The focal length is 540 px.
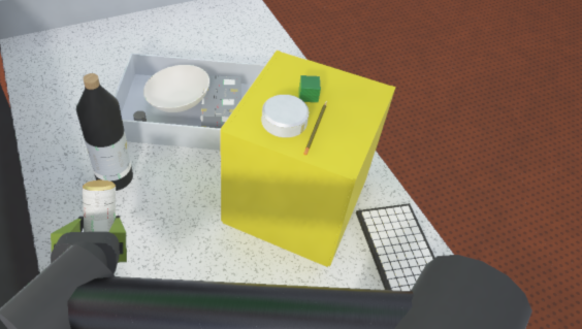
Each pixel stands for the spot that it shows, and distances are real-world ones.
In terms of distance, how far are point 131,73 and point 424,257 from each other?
2.939 ft

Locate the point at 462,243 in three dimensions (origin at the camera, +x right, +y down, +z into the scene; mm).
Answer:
(642, 298, 2093)

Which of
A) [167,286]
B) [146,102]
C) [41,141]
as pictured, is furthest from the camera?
[146,102]

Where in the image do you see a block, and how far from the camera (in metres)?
[310, 89], 1.017 metres

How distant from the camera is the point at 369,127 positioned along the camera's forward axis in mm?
1016

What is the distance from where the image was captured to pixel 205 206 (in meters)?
1.227

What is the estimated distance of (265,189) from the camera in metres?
1.047

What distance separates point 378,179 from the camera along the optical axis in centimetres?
132.8

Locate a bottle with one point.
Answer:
(104,133)

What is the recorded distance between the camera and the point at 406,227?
1.227 m

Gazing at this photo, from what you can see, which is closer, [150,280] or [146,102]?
[150,280]

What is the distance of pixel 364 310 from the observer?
492 mm

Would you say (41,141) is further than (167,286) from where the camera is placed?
Yes

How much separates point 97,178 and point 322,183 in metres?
0.557

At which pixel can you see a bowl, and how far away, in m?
(176, 88), 1.420 m

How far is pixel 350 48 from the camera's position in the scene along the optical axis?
280.8 cm

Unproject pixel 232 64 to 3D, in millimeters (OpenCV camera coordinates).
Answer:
(-160, -275, 1454)

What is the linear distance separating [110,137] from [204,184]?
26.3 cm

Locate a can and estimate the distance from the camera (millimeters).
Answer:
(285, 116), 965 millimeters

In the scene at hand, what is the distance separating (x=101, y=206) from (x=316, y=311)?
1.612ft

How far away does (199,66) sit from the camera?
4.799 ft
